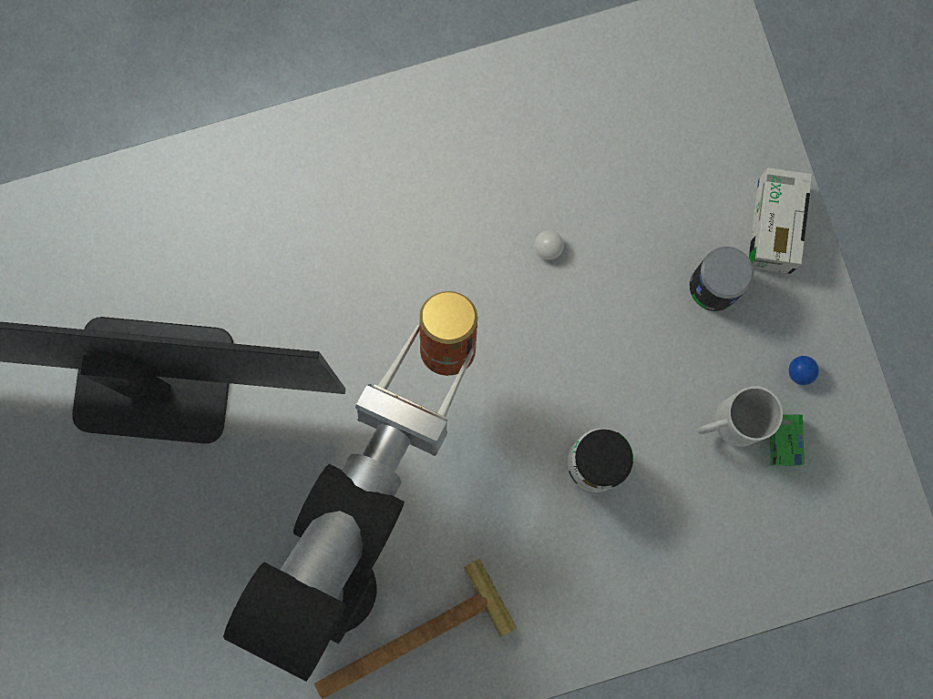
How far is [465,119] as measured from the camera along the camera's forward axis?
82.94 inches

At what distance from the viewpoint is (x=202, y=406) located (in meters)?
2.03

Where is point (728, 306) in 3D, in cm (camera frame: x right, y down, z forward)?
(37.9, -6.3, 203.8)

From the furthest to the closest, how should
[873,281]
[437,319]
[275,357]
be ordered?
[873,281], [437,319], [275,357]

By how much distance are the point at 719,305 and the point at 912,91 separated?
3.852 feet

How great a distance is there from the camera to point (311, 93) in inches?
115.19

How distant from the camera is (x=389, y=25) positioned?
2.95 meters

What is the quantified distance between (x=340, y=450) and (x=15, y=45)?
1.42 metres

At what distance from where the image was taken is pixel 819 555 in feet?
6.60

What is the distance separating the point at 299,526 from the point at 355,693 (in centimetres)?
40.0

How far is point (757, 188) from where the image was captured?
208.6cm

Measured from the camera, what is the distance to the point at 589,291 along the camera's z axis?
6.786 ft

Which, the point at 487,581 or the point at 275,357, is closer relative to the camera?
the point at 275,357

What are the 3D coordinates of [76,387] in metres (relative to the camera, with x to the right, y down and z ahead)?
(-0.565, 0.055, 2.039)

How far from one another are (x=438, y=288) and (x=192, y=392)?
38.7 cm

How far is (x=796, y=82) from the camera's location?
2929mm

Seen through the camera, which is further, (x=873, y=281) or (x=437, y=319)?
(x=873, y=281)
